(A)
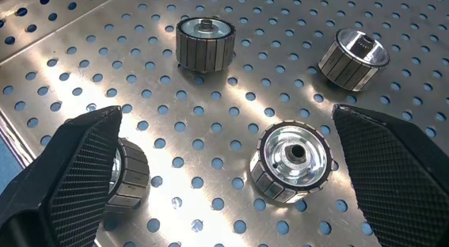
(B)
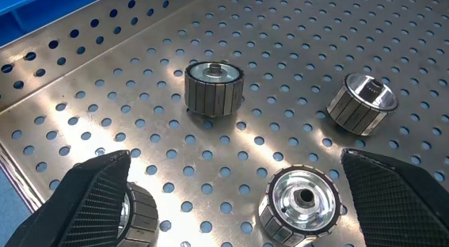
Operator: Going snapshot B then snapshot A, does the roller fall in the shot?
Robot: no
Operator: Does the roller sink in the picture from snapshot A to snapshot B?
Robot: yes
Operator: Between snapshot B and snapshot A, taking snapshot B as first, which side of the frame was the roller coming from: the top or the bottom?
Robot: the bottom
